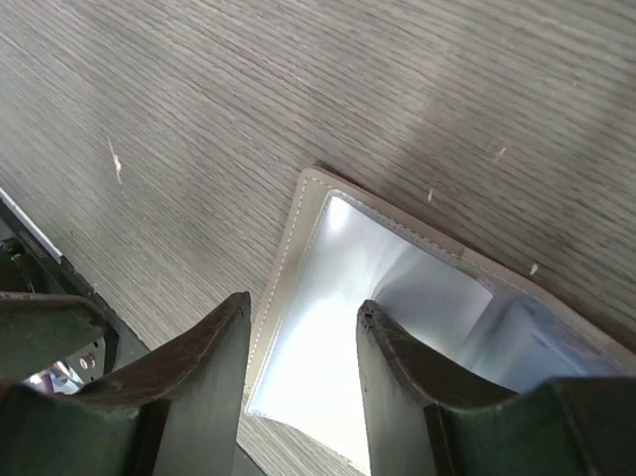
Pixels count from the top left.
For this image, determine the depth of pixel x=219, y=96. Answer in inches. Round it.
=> 7 in
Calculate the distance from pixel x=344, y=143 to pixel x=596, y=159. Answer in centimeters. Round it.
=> 7 cm
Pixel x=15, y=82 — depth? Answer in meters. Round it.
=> 0.27 m
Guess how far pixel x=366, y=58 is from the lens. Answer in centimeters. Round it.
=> 13 cm
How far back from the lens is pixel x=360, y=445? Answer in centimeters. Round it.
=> 17 cm
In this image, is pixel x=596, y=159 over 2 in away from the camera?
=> Yes
